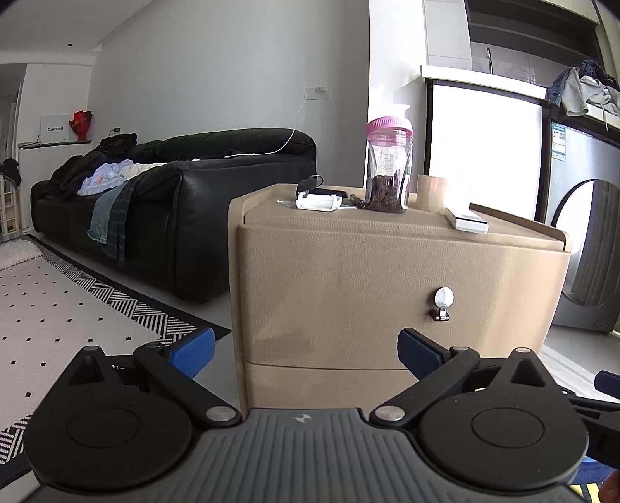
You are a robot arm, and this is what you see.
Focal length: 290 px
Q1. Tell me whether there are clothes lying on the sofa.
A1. Yes, there are clothes lying on the sofa.

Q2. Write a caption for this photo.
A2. A robot gripper faces a beige cabinet in a home, with a dark couch and a patterned rug off to the left.

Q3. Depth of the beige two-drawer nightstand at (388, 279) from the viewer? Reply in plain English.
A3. The beige two-drawer nightstand at (388, 279) lies at roughly 26.9 cm from the camera.

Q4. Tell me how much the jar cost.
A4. I can't tell what the jar cost from a photo.

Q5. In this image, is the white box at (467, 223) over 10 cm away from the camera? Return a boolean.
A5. True

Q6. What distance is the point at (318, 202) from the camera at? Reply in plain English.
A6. Measured from the camera, the point at (318, 202) is 31.9 cm away.

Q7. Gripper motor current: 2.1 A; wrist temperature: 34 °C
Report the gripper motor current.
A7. The gripper motor current is 2.1 A.

